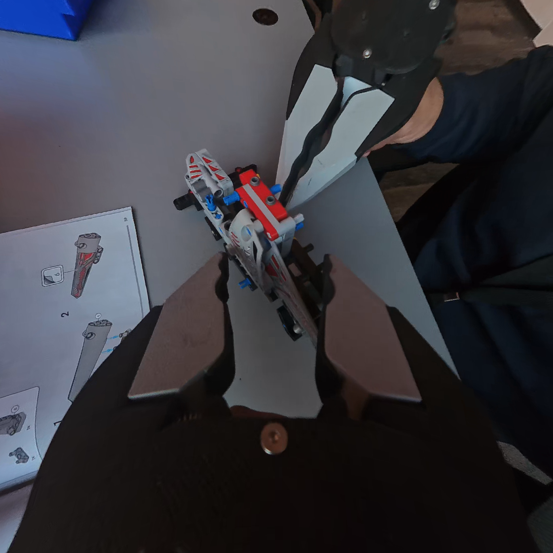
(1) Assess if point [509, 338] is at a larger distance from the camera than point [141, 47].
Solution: no
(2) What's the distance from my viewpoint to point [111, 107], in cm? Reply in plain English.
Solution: About 25.2 cm.
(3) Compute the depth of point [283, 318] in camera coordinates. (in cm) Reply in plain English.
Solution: That's 16.7 cm.
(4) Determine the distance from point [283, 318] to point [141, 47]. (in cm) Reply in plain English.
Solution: ~37.0 cm
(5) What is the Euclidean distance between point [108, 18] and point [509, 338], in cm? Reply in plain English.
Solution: 58.0 cm
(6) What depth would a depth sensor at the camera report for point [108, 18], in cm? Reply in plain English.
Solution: Roughly 29.1 cm.
